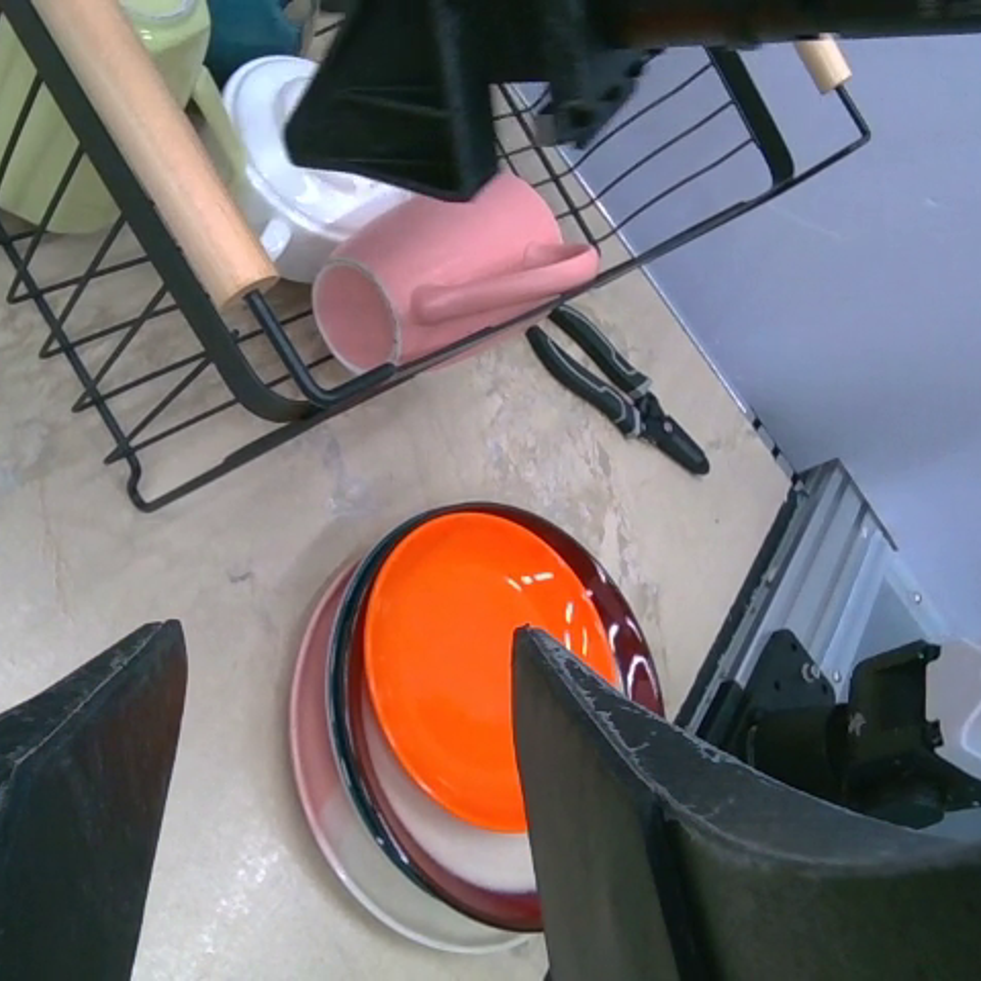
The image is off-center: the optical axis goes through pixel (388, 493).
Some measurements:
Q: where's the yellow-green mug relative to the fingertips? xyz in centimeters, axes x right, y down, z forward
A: (-6.7, -18.8, 16.7)
